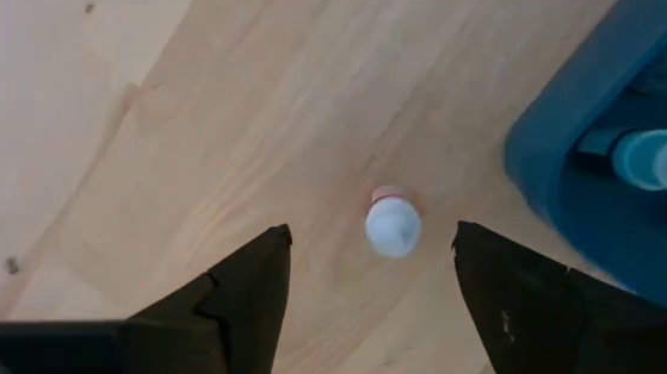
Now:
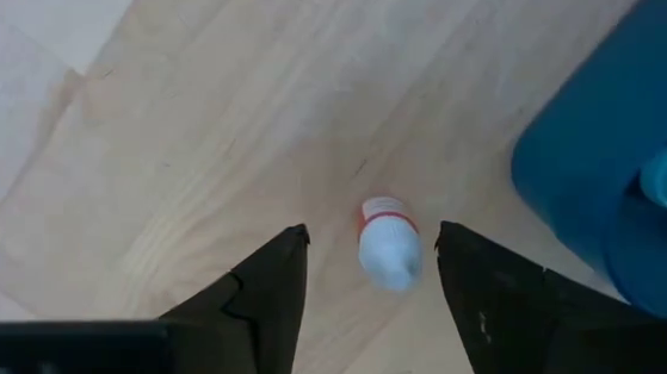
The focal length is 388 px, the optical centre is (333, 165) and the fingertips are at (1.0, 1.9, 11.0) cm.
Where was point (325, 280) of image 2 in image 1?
[341, 260]
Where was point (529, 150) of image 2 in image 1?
[516, 140]
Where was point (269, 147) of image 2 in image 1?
[292, 144]
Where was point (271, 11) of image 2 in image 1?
[293, 28]
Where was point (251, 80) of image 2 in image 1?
[277, 87]
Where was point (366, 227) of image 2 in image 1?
[372, 207]
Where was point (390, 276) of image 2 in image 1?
[391, 244]
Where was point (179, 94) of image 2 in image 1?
[218, 100]
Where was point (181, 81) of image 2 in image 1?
[220, 89]
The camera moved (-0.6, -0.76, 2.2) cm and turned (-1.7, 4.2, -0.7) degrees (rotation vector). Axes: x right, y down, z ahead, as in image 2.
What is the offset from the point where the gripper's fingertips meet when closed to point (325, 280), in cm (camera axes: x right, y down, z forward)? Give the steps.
In image 1: (341, 260)
Lens distortion: small
Without the rotation = (341, 260) rotated by (1.7, -4.2, 0.7) degrees = (311, 248)
Shift in y = 248 - 280 = -32 px
Pixels from centre = 248 - 165 = 83 px
Depth = (focal length · move down - pixels from centre · move ahead) / shift = (388 · (-0.76) - 83 · 2.2) / (-32) = (-294.88 - 182.6) / (-32) = -477.48 / (-32) = 14.9 cm
Right of the camera = (x - centre x) · depth / focal length = (325 - 333) · 14.9 / 388 = -0.3 cm
Down from the camera = (y - centre y) · depth / focal length = (280 - 165) · 14.9 / 388 = 4.4 cm
Offset = (right, down, depth) - fingertips = (-0.3, 4.4, 14.9) - (1.0, 1.9, 11.0) = (-1.3, 2.5, 3.9) cm
Between the fingers? no
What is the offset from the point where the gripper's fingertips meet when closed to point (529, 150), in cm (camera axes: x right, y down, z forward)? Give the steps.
In image 1: (516, 140)
Lens distortion: small
Without the rotation = (516, 140) rotated by (1.7, -4.2, 0.7) degrees = (483, 131)
Shift in x = 483 - 529 = -46 px
Pixels from centre = 483 - 333 = 150 px
Depth = (focal length · move right - pixels from centre · move ahead) / shift = (388 · (-0.6) - 150 · 2.2) / (-46) = (-232.8 - 330) / (-46) = -562.8 / (-46) = 12.2 cm
Right of the camera = (x - centre x) · depth / focal length = (529 - 333) · 12.2 / 388 = 6.2 cm
Down from the camera = (y - centre y) · depth / focal length = (150 - 165) · 12.2 / 388 = -0.5 cm
Offset = (right, down, depth) - fingertips = (6.2, -0.5, 12.2) - (1.0, 1.9, 11.0) = (5.2, -2.4, 1.2) cm
Between the fingers? no
